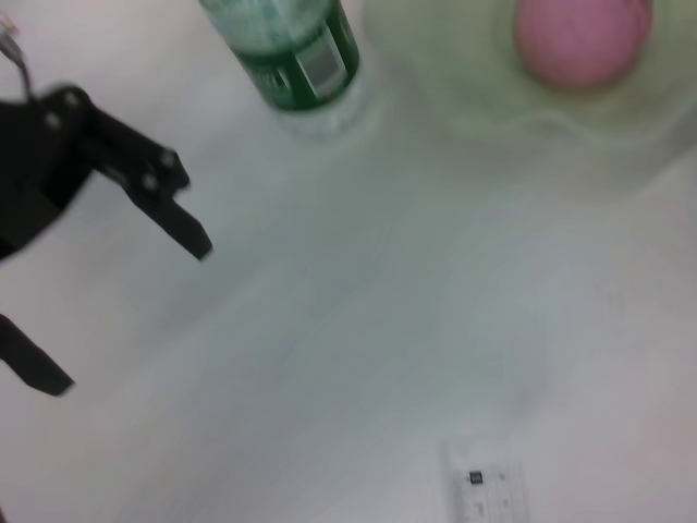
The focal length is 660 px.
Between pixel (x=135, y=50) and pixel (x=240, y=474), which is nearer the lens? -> Pixel (x=240, y=474)
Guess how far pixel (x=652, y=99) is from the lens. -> Approx. 33.3 centimeters
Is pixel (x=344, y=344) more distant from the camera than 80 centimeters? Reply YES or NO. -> NO
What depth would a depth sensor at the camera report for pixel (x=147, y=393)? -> Approx. 34.3 centimeters
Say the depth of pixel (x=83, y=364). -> Approx. 35.9 centimeters
